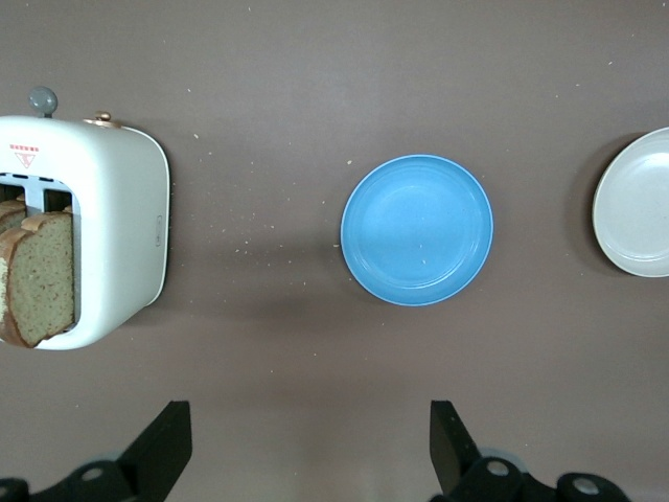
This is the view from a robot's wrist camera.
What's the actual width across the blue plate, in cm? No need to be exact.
Somewhere near 20 centimetres.
